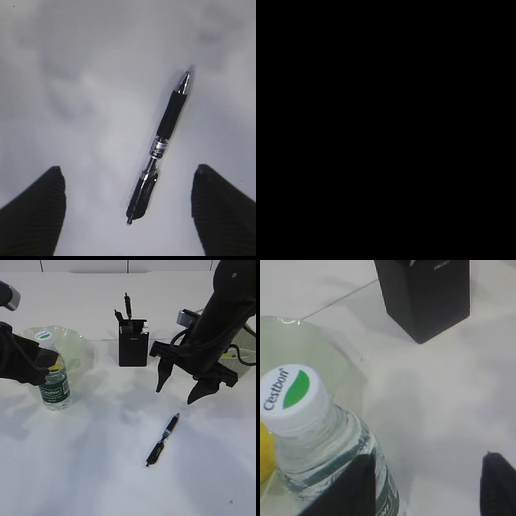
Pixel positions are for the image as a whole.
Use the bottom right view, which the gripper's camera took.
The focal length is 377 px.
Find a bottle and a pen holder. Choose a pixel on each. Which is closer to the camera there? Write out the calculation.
Bottle: pixel (324, 448), depth ≈ 19.3 cm
Pen holder: pixel (424, 282), depth ≈ 36.7 cm
Comparison: 19.3 < 36.7
Answer: bottle
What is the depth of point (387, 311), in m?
0.462
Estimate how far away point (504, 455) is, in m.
0.333
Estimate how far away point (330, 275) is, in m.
0.527
